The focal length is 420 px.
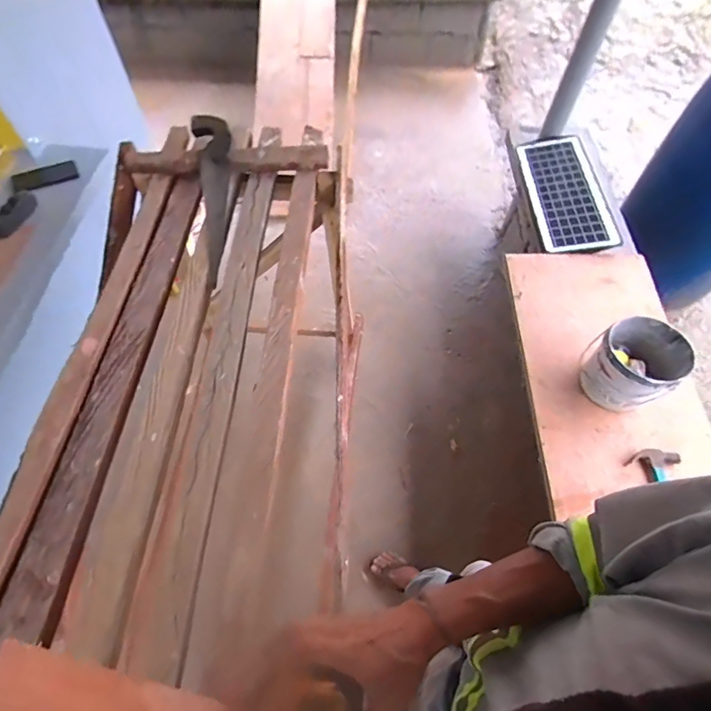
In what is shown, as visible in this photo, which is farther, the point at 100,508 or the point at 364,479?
the point at 364,479

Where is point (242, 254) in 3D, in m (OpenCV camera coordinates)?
(-0.220, -0.194, 0.818)

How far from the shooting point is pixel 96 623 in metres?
0.477

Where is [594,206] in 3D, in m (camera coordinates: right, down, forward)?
(0.853, -0.530, 1.559)

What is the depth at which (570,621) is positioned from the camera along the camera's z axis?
13.61 inches

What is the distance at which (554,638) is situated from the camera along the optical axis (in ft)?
1.135

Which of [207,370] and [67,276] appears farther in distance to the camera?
[67,276]

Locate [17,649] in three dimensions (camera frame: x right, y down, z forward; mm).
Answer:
(-237, 206, 274)

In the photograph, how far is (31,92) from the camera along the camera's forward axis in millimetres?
1394

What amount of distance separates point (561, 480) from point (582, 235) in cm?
91.6

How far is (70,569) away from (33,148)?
124.3cm

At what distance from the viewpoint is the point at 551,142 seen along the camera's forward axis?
1805 millimetres

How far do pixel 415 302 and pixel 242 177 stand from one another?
1133 millimetres

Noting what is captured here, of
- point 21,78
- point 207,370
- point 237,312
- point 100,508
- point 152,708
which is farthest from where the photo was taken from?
point 21,78

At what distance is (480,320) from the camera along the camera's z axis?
1.922 m

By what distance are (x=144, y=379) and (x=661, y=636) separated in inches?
27.52

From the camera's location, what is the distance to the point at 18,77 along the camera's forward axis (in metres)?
1.356

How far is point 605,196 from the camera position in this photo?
62.80 inches

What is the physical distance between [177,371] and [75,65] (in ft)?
4.784

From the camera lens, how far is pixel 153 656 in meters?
0.452

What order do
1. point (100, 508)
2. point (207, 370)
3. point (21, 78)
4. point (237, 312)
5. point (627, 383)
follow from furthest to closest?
point (21, 78)
point (627, 383)
point (237, 312)
point (207, 370)
point (100, 508)

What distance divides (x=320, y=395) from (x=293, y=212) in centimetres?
89.7
